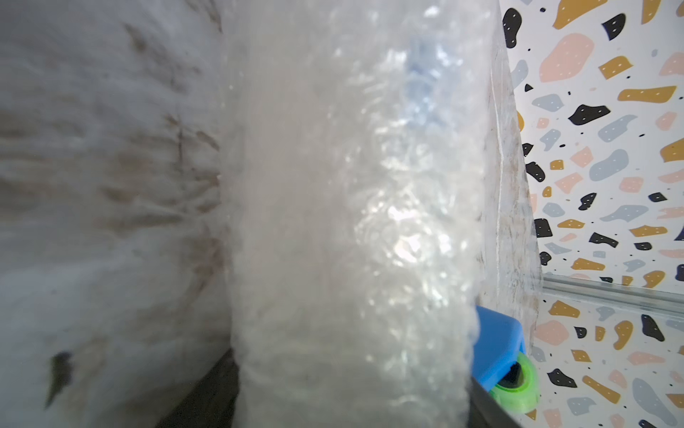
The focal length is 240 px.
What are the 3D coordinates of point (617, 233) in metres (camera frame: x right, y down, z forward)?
(0.550, 0.039, 0.468)

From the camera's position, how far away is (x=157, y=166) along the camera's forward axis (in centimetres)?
7.8

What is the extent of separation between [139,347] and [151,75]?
0.081 m

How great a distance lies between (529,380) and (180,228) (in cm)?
26.8

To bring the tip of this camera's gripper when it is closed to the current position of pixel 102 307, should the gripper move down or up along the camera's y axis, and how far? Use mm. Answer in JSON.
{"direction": "up", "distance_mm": 24}

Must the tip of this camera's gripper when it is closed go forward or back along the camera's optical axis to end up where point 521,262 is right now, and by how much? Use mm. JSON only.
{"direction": "forward", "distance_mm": 330}

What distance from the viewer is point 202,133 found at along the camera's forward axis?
0.285ft

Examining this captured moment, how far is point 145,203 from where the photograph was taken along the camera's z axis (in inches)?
3.01

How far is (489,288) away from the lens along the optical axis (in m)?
0.306

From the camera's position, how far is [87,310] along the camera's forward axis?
0.068 meters

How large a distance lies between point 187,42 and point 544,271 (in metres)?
0.825

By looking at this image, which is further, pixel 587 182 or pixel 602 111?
pixel 587 182

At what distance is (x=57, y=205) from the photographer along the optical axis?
0.064m

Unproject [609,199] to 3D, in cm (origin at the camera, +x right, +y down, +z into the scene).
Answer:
(50.1, -2.2, 43.9)

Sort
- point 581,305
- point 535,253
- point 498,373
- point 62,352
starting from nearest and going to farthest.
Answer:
point 62,352 → point 498,373 → point 535,253 → point 581,305

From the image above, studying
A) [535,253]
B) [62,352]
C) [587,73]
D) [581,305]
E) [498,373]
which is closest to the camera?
[62,352]

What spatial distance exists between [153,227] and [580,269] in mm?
806

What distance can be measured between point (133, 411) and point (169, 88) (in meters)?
0.097

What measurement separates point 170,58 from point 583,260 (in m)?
0.784

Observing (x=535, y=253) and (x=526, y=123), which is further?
(x=535, y=253)

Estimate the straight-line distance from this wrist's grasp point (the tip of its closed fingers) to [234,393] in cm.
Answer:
3.9

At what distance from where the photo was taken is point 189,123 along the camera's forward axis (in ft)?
0.276

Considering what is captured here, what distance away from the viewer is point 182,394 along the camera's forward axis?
0.084 metres

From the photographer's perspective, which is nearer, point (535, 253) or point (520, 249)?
point (520, 249)

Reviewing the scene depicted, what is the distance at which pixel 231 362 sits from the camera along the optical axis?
3.10 inches

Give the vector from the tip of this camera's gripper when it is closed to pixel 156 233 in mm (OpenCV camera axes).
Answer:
(-60, -44, -17)

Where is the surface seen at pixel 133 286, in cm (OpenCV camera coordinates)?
(-6.4, 2.2, 7.5)
